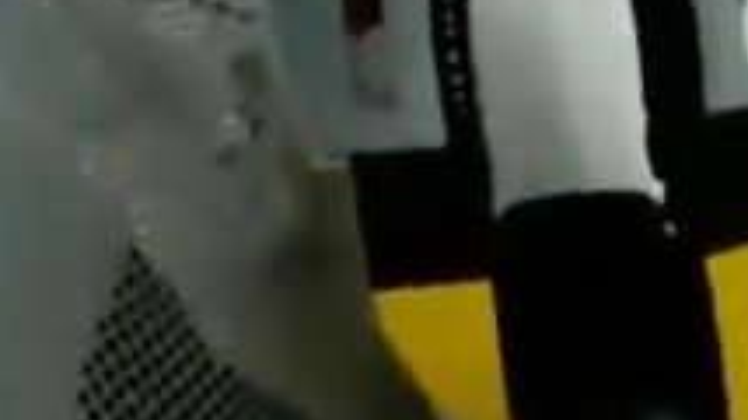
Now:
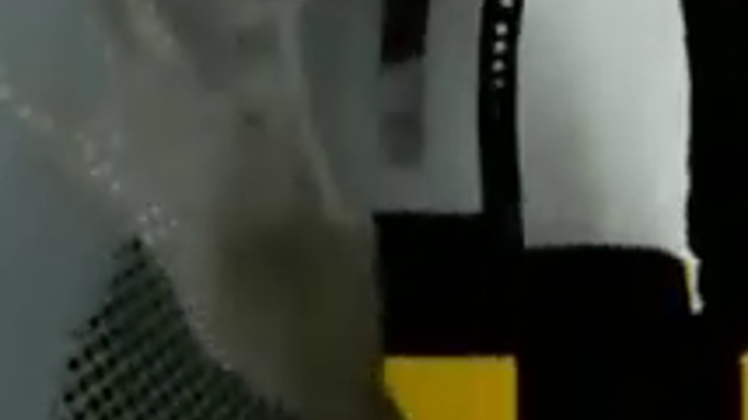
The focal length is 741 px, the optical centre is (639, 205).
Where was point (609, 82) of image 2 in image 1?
[577, 50]
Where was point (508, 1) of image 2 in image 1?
out of view
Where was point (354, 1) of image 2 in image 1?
out of view
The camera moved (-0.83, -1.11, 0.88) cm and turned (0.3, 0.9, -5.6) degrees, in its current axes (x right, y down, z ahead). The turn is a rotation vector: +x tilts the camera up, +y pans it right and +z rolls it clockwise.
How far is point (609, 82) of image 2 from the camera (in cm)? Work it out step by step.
Same point in image 1: (577, 50)
Lens distortion: small
Without the rotation = (577, 50) rotated by (-0.3, -0.9, 5.6) degrees = (581, 48)
Disparity in y = 48 − 82 = -34 px
Pixels from centre = 48 − 205 = -157 px
Depth = (focal length × move down − pixels from centre × move ahead) ÷ disparity = (741 × (-1.11) − (-157) × 0.88) ÷ (-34) = (-822.51 − (-138.16)) ÷ (-34) = -684.35 ÷ (-34) = 20.1 cm
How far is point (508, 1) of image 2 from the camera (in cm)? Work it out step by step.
Same point in image 1: out of view, so can't triangulate
Estimated depth ≈ 10.2 cm
